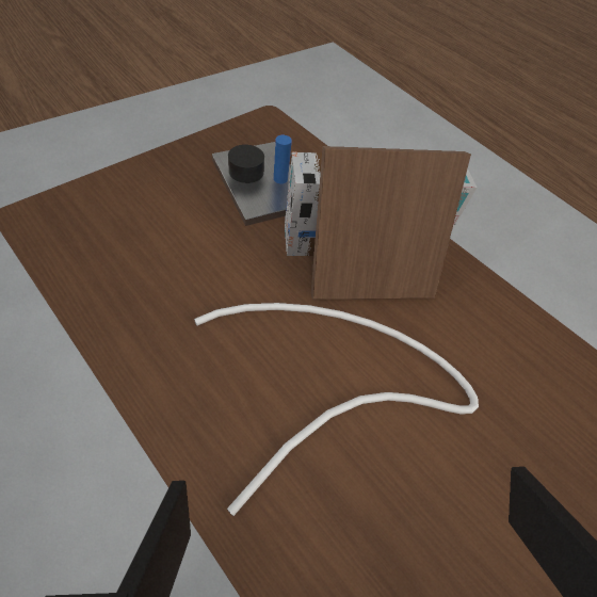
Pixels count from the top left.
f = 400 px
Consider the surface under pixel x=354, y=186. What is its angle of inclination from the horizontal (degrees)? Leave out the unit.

63

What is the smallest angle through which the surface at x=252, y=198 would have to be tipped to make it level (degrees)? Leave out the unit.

0

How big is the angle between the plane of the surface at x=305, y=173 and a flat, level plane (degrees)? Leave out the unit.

0

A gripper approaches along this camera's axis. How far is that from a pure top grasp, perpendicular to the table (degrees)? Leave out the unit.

34

